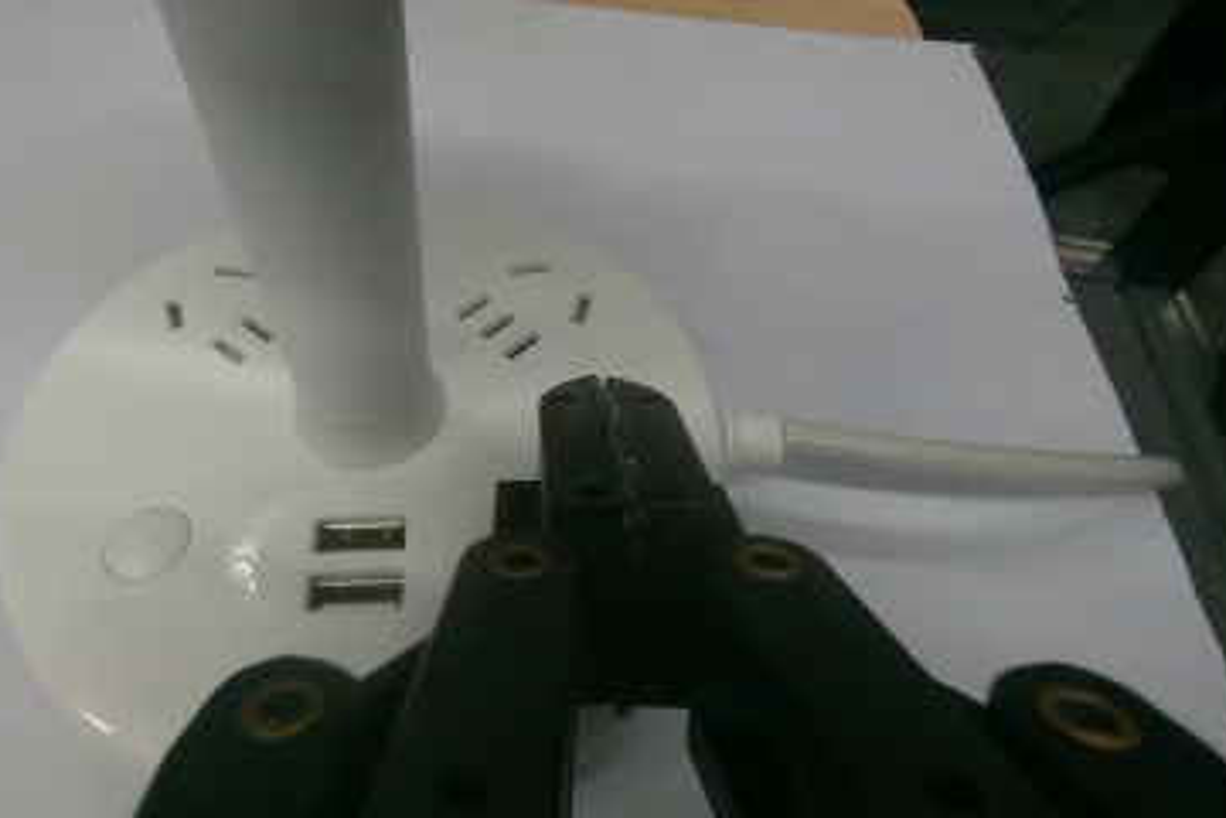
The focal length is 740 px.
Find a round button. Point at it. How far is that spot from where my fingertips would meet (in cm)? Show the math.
Where the fingertips would meet: pixel (585, 451), depth ≈ 11.2 cm
Round button: pixel (144, 547), depth ≈ 10.7 cm
Ahead = object depth − fingertip depth = 10.7 − 11.2 = -0.5 cm
Right of the fingertips ≈ -6.4 cm
Down from the fingertips ≈ 1.4 cm
Total distance = √(ahead² + right² + down²) = √((-0.5)² + (-6.4)² + 1.4²) = 6.6 cm
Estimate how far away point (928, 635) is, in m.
0.14
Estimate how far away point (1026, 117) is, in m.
1.38
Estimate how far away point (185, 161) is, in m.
0.21
